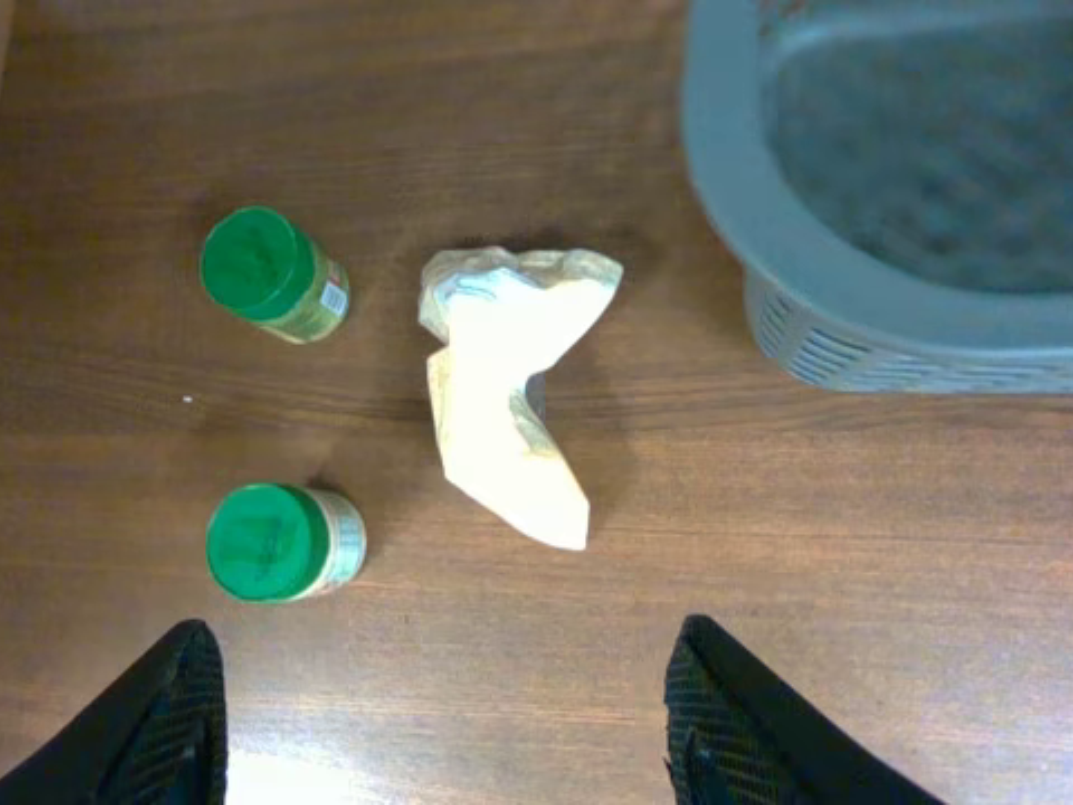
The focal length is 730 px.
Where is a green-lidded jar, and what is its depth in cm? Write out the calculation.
Pixel: (271, 276)
Edges: (212, 229), (334, 327)
Size in pixels = √((334 − 212)² + (327 − 229)²) = 156 px
Physical size ≈ 9.7 cm
Distance from the camera = focal length × physical size / size in pixels = 730 × 9.7 / 156 = 45.4 cm
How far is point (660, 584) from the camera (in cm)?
42.9
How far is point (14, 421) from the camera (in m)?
0.556
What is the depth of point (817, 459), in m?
0.422
